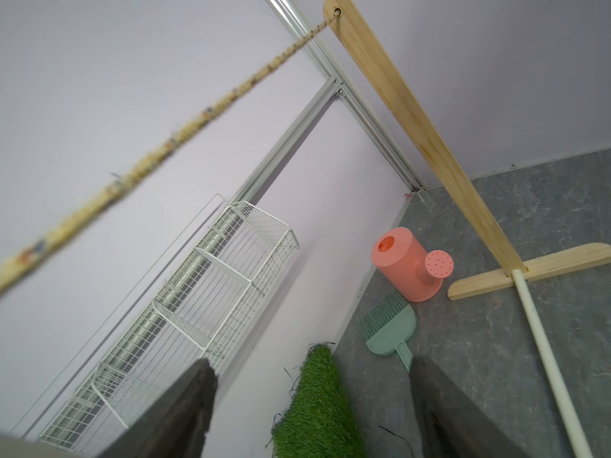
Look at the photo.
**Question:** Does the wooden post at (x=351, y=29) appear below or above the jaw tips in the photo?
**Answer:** above

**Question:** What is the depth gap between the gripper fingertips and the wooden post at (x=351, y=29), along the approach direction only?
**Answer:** approximately 9.5 in

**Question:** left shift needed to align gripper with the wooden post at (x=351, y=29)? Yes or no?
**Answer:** no

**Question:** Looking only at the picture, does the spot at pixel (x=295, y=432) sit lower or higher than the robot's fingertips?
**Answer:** lower

